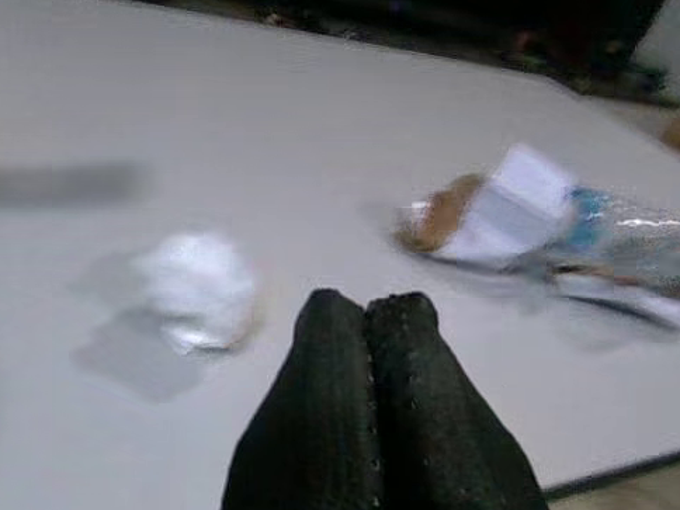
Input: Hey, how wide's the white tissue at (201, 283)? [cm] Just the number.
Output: 4.4
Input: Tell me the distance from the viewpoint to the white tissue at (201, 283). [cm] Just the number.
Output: 23.7
